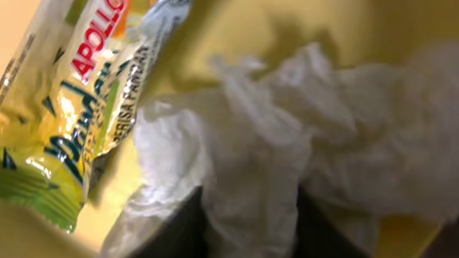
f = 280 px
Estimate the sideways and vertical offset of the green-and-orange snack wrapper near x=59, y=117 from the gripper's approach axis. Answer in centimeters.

left 6.3 centimeters and up 2.8 centimeters

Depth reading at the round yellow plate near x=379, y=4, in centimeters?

8.4 centimeters

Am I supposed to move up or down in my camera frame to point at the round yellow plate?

up

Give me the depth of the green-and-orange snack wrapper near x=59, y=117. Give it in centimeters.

9.6 centimeters

